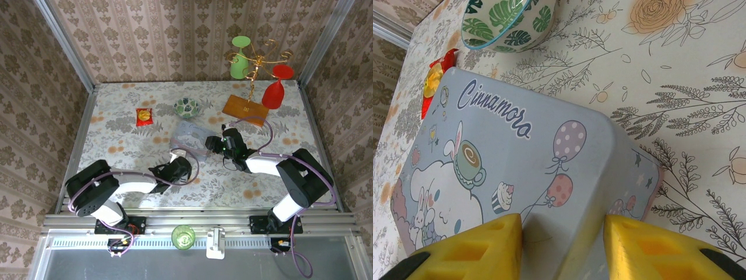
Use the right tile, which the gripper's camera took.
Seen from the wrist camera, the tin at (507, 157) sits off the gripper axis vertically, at 1.7 cm up.
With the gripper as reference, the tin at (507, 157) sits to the left.
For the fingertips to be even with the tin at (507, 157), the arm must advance 2.8 cm.
